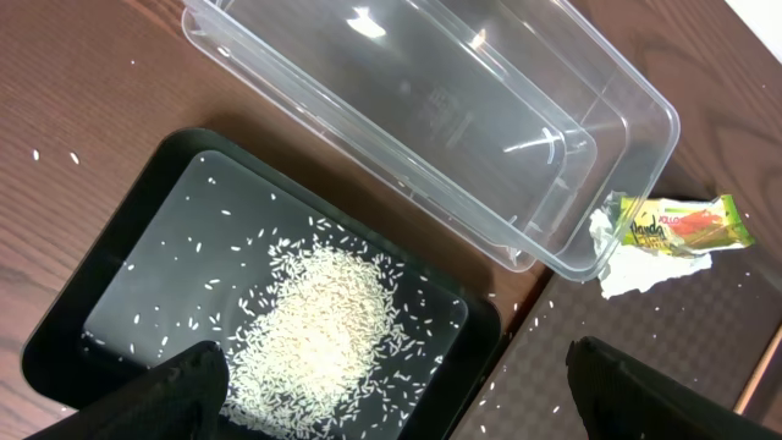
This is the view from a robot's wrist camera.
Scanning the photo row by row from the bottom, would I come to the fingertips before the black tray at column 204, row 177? Yes.
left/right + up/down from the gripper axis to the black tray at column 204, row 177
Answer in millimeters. 133mm left, 24mm down.
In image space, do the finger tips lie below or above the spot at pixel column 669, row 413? Above.
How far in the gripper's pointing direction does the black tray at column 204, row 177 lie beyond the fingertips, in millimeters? Around 193mm.
